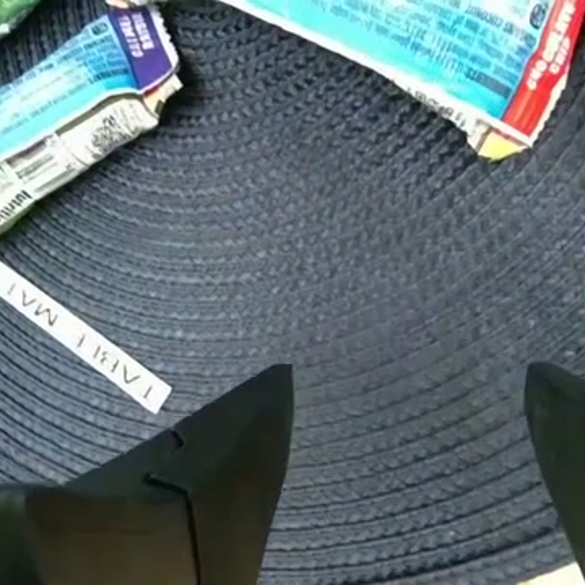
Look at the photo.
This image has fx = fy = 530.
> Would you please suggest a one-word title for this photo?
Snacks
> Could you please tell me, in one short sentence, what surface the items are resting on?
They are resting on a dark, round woven mat.
> I need to line up with the white tag @ (69, 332). How far sideways? I need it in inches.
3.9 to the left
> Question for the scene: gripper goes 4 in ahead in its facing direction — is the granola bars @ (467, 47) still beyond it?
no
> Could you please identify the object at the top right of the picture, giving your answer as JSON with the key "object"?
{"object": "blue and red snack wrapper"}
> how far till the fingertips are even with the white tag @ (69, 332)
I need it in inches. Leave out the unit.
1.9
